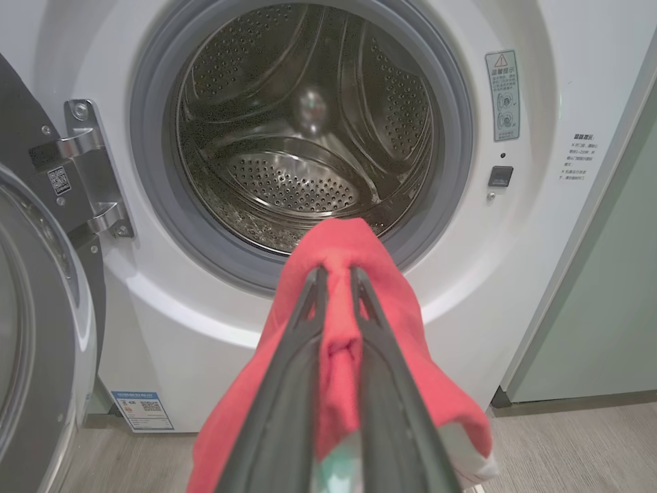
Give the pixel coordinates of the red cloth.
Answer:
[338, 329]

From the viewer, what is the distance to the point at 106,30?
0.268 meters

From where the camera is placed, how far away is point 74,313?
218 mm

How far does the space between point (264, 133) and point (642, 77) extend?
1.905ft

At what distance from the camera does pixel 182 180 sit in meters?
0.384

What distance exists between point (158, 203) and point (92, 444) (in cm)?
53.2

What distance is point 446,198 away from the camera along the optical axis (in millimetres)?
360

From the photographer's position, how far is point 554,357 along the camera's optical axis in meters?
0.503

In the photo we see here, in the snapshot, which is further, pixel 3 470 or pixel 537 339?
pixel 537 339

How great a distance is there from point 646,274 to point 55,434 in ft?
2.053

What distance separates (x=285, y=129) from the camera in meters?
0.679

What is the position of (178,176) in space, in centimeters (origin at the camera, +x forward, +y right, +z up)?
(37.3, -16.3, 7.6)

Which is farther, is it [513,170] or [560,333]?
[560,333]

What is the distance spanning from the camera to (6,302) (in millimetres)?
233

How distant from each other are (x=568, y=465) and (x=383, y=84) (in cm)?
75.2

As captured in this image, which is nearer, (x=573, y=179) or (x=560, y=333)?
(x=573, y=179)

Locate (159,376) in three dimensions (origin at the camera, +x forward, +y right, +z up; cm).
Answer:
(49.8, -24.2, -18.7)

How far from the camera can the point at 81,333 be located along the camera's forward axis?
0.716ft
